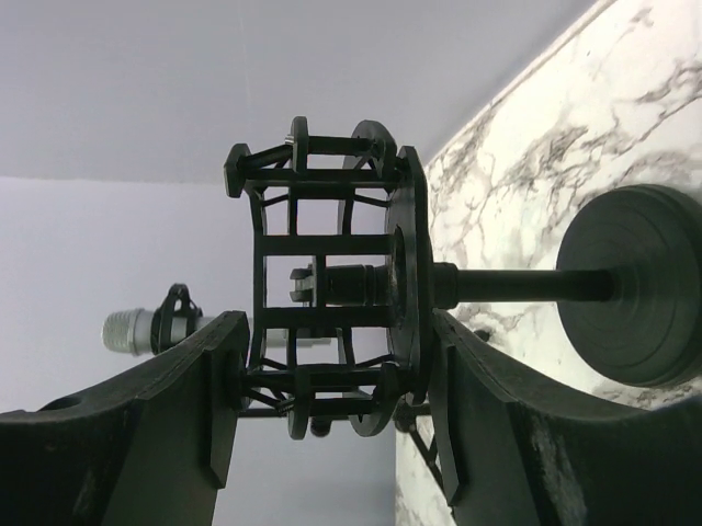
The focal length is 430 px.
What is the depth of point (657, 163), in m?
0.232
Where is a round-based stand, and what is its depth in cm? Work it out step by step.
Location: (637, 232)
Edges: (629, 186), (629, 384)
Apparent size = 384 − 186 = 198 px
Real size ≈ 10.6 cm
Depth = focal length × real size ÷ apparent size = 430 × 10.6 ÷ 198 = 23.0 cm
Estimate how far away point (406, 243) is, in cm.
12.9
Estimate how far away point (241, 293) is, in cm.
71.0
